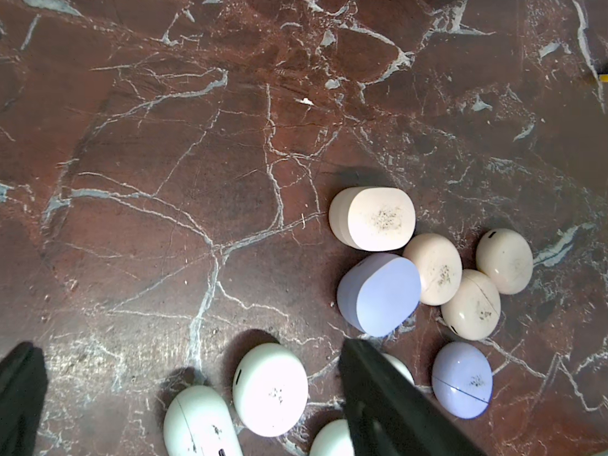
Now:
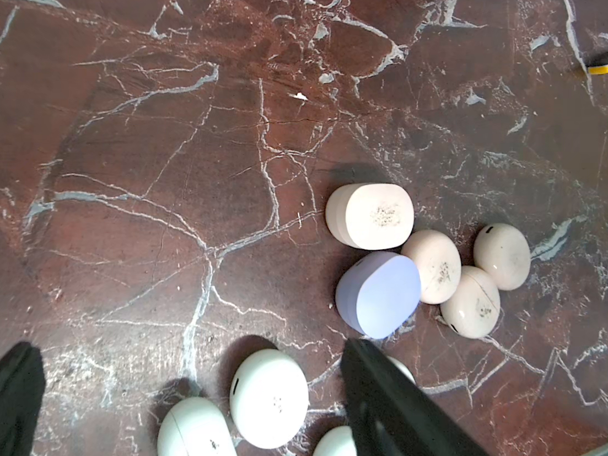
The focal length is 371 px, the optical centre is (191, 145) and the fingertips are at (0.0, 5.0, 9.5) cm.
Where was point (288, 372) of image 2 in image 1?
[289, 366]
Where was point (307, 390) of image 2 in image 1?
[307, 383]
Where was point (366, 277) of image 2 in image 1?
[367, 277]
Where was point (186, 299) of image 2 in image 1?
[192, 292]
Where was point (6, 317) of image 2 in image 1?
[25, 304]
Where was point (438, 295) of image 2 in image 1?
[438, 297]
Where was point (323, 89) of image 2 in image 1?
[329, 94]
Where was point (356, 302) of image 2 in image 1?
[356, 301]
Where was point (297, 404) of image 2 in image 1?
[297, 396]
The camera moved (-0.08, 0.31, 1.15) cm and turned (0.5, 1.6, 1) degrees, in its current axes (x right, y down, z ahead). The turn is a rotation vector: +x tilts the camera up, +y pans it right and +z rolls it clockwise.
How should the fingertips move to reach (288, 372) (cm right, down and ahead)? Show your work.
In image 1: (289, 366)
Lens distortion: small
With the camera's turn undone = (289, 366) rotated by (-0.5, -1.6, -1) degrees = (282, 367)
Disparity in x = 282 - 288 = -6 px, too small to triangulate
Estimated depth ≈ 22.1 cm
Right of the camera ≈ 5.8 cm
Down from the camera ≈ 12.7 cm
From the fingertips = (right, down, depth) - fingertips = (5.8, 12.7, 22.1) - (0.0, 5.0, 9.5) = (5.8, 7.7, 12.6) cm
Between the fingers? no
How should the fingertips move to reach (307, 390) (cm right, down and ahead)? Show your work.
In image 1: (307, 383)
Lens distortion: small
With the camera's turn undone = (307, 383) rotated by (-0.5, -1.6, -1) degrees = (300, 384)
Disparity in x = 300 - 307 = -7 px, too small to triangulate
Estimated depth ≈ 22.8 cm
Right of the camera ≈ 7.2 cm
Down from the camera ≈ 14.1 cm
From the fingertips = (right, down, depth) - fingertips = (7.2, 14.1, 22.8) - (0.0, 5.0, 9.5) = (7.2, 9.1, 13.3) cm
Between the fingers? no
